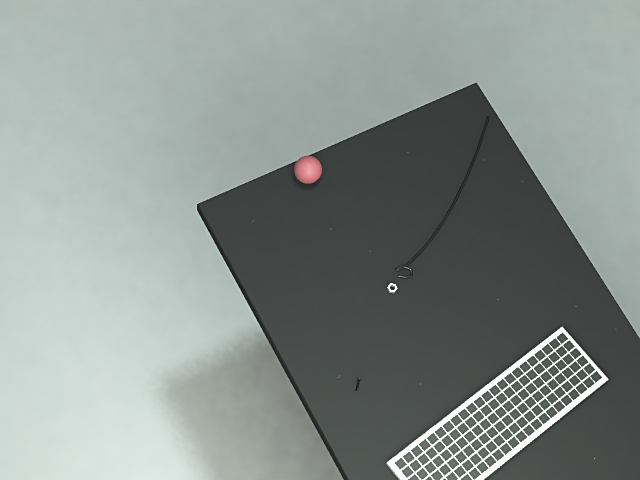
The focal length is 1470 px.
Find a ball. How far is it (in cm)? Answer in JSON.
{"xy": [307, 169], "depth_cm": 279.9}
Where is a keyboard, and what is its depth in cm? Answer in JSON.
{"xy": [503, 414], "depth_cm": 267.8}
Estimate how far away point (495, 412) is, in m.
2.680
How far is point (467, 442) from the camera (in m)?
2.649
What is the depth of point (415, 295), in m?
2.773
